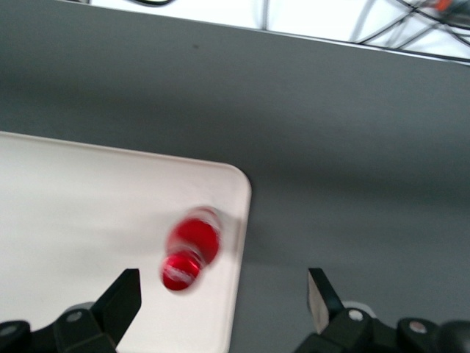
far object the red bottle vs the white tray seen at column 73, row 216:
the white tray
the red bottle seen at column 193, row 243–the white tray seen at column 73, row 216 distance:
20.9 cm
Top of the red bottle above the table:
17.0 cm
